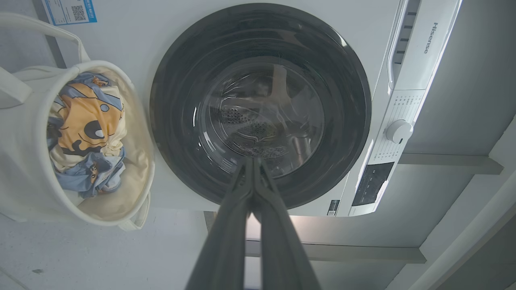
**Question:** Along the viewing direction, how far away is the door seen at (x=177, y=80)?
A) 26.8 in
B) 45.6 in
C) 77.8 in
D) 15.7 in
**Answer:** D

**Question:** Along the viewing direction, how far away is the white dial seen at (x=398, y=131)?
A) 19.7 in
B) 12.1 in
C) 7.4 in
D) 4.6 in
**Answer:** A

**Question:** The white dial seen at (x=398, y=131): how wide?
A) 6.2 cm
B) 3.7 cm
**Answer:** A

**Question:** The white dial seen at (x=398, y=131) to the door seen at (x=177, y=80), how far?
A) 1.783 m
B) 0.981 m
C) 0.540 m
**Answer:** C

